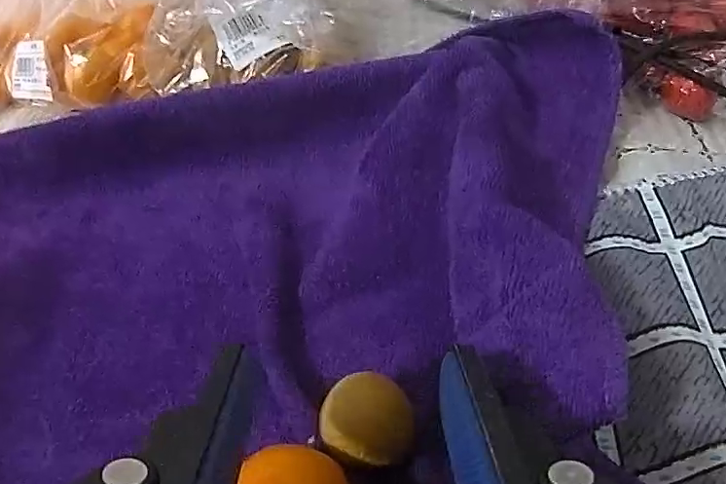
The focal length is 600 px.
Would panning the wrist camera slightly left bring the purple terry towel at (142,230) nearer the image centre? yes
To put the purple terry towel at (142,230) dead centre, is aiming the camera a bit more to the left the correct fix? yes
